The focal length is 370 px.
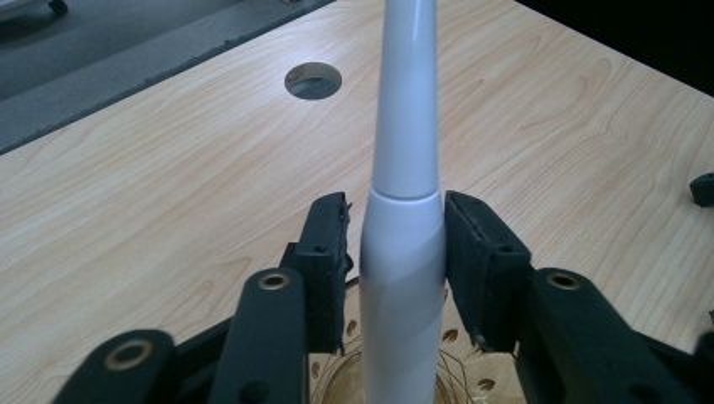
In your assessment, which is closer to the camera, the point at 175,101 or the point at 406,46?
the point at 406,46

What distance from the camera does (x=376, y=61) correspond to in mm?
333

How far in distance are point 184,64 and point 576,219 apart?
1.34 metres

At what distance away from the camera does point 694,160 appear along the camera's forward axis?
0.28m

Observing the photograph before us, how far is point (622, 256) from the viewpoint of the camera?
0.764ft

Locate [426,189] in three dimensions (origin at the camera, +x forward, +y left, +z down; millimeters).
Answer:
(86, -16, -3)

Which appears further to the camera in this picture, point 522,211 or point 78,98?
point 78,98

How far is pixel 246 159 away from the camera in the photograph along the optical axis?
0.27 m

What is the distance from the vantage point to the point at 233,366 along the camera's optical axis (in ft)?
0.17

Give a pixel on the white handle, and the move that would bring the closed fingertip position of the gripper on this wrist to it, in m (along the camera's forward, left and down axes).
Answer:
[403,278], offset (-0.023, -0.002, 0.011)

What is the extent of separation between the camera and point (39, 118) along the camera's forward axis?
1.10 metres

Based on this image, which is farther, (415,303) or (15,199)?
(15,199)

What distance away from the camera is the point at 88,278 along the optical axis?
21.7 cm

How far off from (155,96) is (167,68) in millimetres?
1120

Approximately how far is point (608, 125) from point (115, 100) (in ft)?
4.39

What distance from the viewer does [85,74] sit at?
3.985 ft

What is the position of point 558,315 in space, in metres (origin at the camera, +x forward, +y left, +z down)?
(0.060, -0.033, 0.019)

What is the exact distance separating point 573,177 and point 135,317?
302 mm
